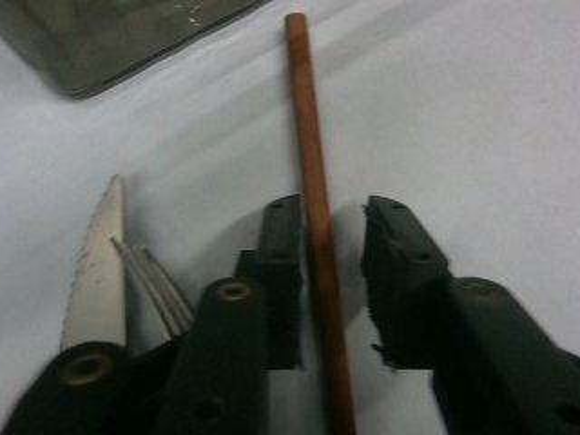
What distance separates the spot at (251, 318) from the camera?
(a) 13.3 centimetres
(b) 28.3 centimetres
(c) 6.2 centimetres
c

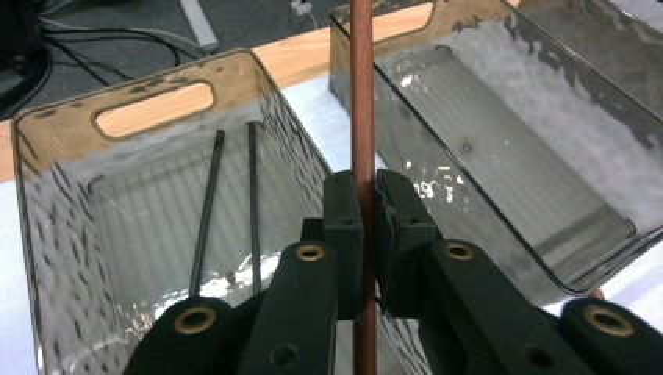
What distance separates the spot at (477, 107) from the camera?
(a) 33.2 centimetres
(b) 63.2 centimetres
a

